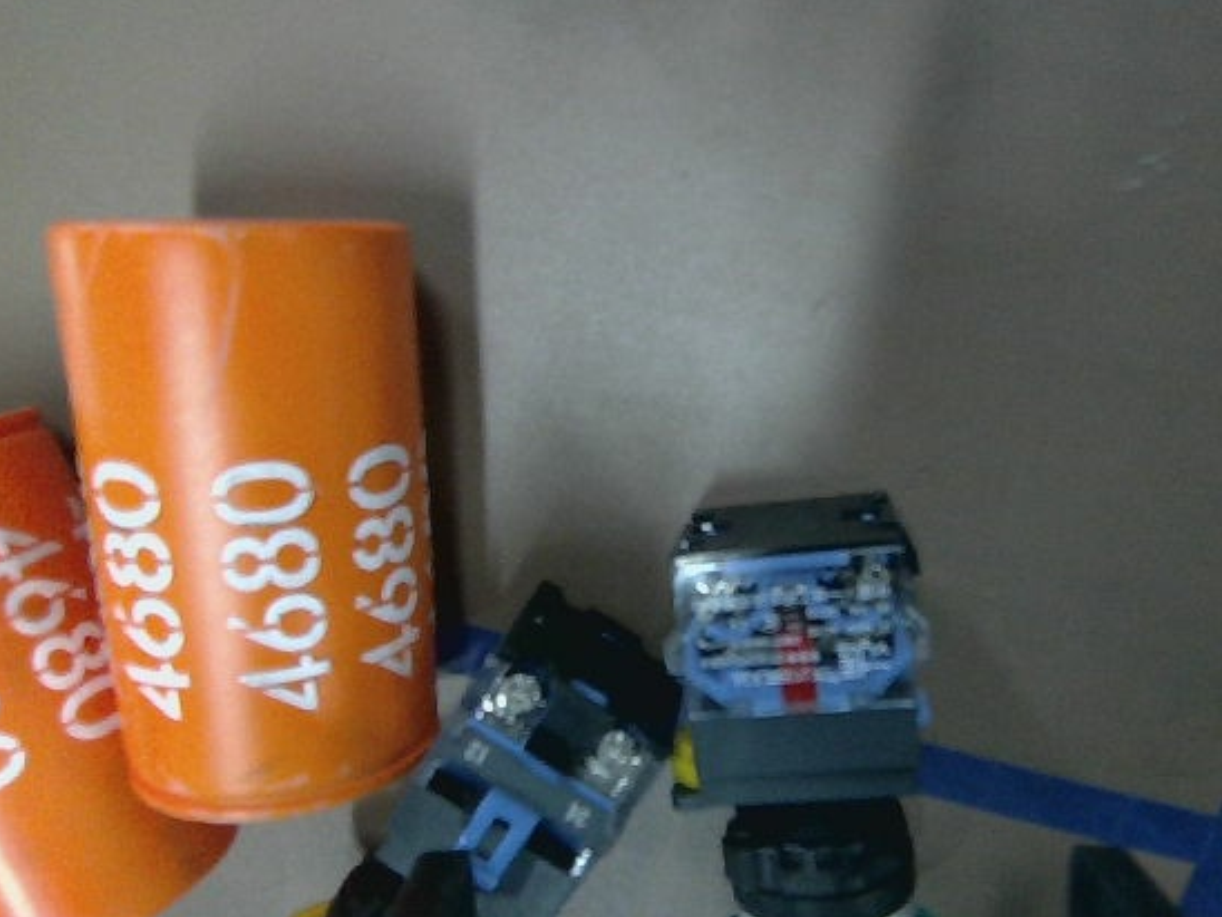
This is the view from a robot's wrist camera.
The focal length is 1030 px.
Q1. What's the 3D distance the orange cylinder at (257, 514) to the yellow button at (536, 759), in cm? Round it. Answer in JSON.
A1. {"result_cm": 5}

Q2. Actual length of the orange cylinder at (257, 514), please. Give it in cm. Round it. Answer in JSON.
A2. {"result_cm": 8}

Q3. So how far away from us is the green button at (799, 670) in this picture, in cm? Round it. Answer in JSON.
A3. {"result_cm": 15}

